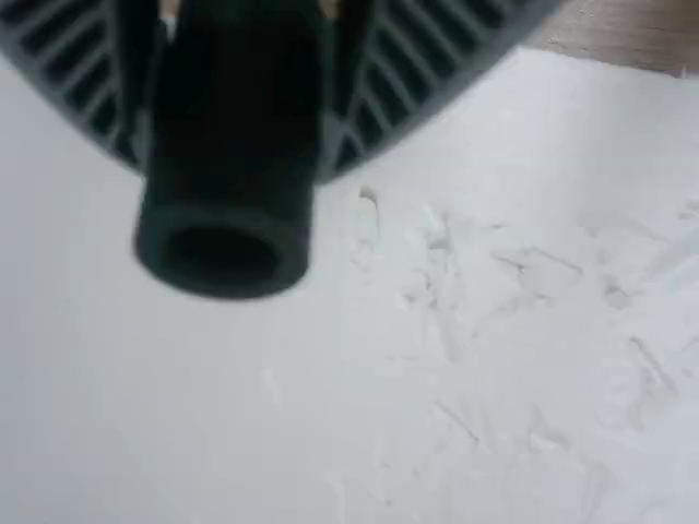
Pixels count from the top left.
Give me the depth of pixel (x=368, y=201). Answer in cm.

21.3 cm.

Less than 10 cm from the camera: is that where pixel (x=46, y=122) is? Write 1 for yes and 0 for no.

0

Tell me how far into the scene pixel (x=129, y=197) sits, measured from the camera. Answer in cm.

21.7 cm.

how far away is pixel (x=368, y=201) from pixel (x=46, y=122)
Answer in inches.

5.6 in.

